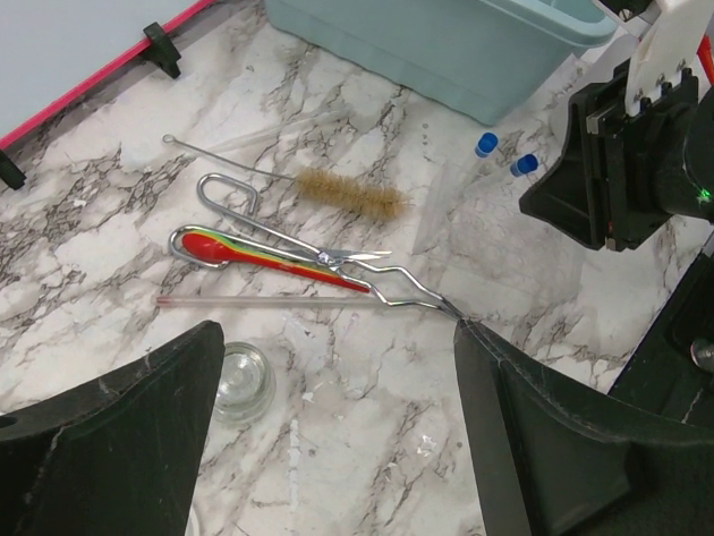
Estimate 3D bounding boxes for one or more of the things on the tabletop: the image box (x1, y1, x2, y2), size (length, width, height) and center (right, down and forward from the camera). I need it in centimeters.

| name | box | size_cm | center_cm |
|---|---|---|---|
| metal crucible tongs | [169, 173, 466, 320] | [22.5, 6.5, 1.6] | [-2.6, -1.2, 38.4] |
| red plastic spoon | [181, 232, 369, 293] | [14.0, 1.7, 1.6] | [-6.2, -0.2, 37.3] |
| brown bristle test tube brush | [163, 134, 407, 222] | [19.8, 2.5, 2.2] | [-5.8, -7.4, 39.7] |
| clear tube with blue cap | [413, 133, 499, 255] | [12.0, 3.1, 8.6] | [8.6, -7.6, 39.4] |

